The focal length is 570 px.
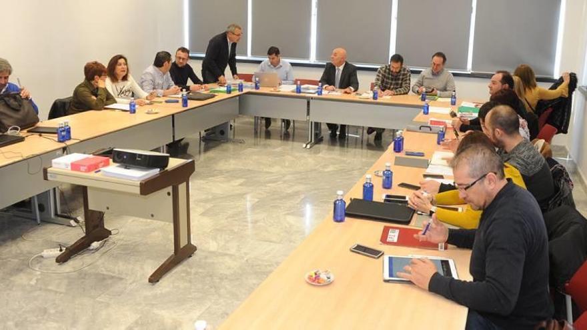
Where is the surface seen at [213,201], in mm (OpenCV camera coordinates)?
(-745, 343, 5371)

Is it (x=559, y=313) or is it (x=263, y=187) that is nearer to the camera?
(x=559, y=313)

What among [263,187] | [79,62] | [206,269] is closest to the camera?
[206,269]

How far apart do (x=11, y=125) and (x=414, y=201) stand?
134 inches

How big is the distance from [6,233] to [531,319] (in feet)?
12.8

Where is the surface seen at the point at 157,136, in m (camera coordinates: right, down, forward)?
(-1.42, -0.30, 6.01)

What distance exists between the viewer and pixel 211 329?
3.22 meters

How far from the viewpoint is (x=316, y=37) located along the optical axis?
31.4 feet

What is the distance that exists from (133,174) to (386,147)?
489 centimetres

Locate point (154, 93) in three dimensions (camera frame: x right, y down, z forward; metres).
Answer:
(-1.67, -0.86, 6.89)

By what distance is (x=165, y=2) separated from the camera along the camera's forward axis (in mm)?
9766

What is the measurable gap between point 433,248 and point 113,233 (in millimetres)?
2845

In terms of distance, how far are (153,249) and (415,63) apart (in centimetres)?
608

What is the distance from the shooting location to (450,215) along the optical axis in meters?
2.84

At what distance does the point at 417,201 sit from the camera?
308cm

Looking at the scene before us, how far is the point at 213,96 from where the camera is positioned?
7219mm

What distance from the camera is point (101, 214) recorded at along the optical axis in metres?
4.36

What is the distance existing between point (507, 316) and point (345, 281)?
63cm

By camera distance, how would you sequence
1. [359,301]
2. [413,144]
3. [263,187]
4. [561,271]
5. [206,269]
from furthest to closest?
1. [263,187]
2. [413,144]
3. [206,269]
4. [561,271]
5. [359,301]

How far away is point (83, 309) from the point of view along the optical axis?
134 inches

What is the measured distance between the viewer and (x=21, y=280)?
3.75 m

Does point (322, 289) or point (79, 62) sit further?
point (79, 62)

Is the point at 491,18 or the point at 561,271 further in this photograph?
the point at 491,18
